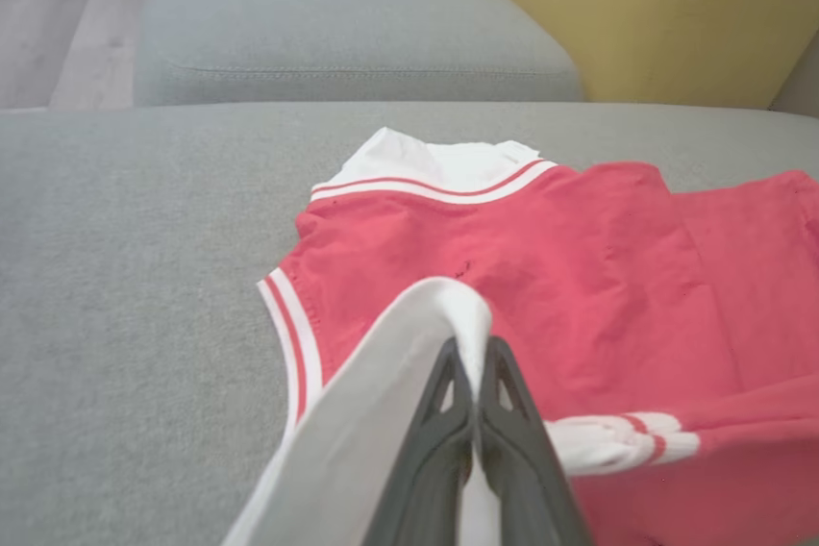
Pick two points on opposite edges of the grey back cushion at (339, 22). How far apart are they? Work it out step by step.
Actual span ≈ 53.1 cm
Endpoints: (140, 25), (534, 20)
Span in pixels = √((534 - 140)² + (25 - 20)²) = 394 px
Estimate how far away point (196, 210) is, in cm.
26.1
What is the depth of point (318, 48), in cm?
51.9
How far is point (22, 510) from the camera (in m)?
0.154
